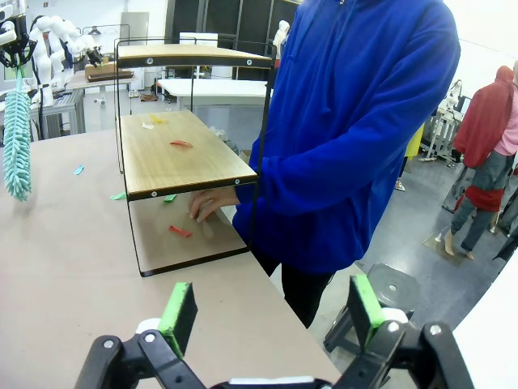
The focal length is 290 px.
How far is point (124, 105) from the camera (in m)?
3.718
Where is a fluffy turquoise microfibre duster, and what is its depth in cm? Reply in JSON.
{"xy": [17, 133], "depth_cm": 49.7}
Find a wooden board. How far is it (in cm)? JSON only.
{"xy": [160, 247], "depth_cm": 52.1}
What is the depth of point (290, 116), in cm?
53.2
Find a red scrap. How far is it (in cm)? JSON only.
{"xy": [173, 228], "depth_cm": 57.4}
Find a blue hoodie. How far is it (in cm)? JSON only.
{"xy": [369, 65], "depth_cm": 39.4}
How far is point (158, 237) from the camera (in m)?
0.546
